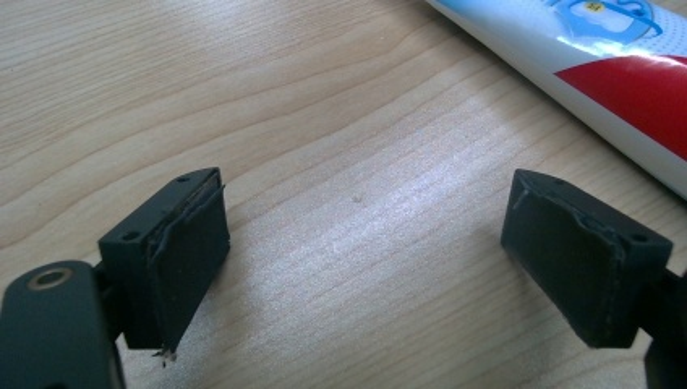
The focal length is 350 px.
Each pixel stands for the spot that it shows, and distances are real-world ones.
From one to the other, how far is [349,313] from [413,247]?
0.089ft

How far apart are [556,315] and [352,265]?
58 millimetres

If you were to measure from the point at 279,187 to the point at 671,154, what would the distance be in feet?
0.373

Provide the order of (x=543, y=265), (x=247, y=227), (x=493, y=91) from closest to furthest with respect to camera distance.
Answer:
1. (x=543, y=265)
2. (x=247, y=227)
3. (x=493, y=91)

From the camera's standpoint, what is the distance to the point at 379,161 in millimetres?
116

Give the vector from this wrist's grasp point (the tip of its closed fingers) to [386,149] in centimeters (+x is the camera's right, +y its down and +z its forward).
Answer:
(0.4, -1.7, 0.6)

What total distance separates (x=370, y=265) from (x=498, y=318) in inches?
1.49

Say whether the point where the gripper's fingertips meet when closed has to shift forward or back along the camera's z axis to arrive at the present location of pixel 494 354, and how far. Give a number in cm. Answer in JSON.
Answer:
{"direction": "back", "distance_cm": 1.9}

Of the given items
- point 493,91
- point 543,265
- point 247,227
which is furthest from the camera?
point 493,91

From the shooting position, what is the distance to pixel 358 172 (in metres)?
0.114

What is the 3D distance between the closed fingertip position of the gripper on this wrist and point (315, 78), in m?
0.052

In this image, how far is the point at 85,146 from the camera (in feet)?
0.380

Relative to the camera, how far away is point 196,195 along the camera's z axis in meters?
0.078

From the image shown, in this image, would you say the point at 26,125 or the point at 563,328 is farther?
the point at 26,125

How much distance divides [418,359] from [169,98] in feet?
0.385

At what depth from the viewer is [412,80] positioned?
0.427 feet

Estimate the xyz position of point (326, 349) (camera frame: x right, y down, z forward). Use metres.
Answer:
(-0.005, 0.041, 0.093)

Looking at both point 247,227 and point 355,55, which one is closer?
point 247,227

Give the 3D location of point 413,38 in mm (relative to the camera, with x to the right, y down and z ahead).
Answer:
(28, -62, 139)

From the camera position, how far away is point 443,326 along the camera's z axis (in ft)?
0.313

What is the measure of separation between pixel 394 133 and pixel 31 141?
0.122 m

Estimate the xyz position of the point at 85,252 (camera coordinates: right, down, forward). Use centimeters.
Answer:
(-7.6, 1.7, 10.2)

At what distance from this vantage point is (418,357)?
0.303 feet

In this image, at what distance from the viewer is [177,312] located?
0.228 ft

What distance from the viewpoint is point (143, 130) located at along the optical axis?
0.390 feet

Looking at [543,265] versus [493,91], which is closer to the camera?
[543,265]

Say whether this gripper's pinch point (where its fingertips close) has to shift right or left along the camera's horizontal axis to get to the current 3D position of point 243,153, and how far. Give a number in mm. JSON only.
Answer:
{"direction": "left", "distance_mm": 43}
